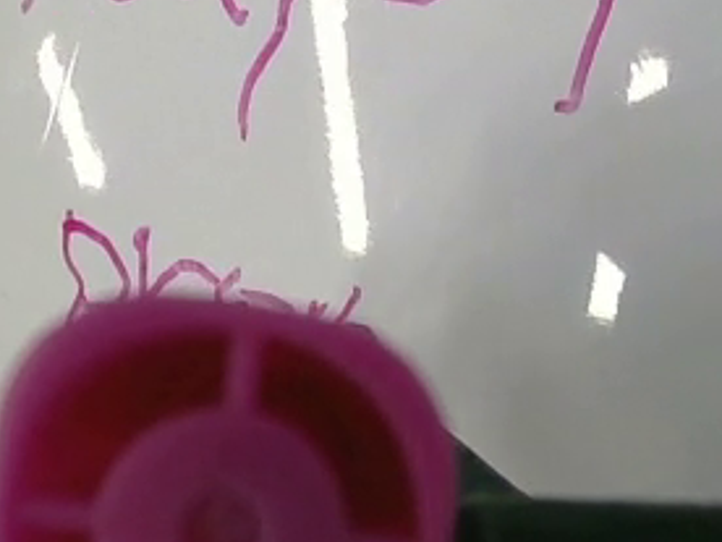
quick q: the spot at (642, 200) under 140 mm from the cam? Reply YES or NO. NO.
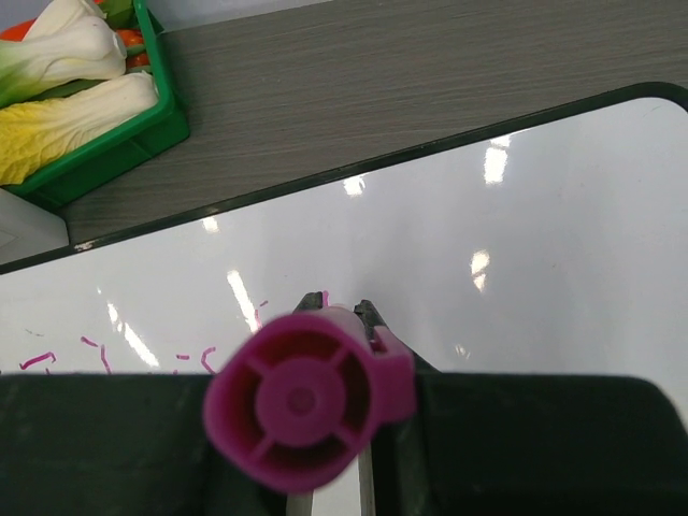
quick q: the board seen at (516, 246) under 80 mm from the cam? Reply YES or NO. NO.
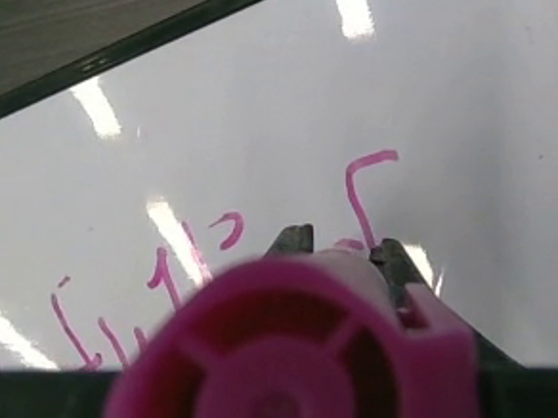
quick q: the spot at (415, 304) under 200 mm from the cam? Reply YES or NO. YES.
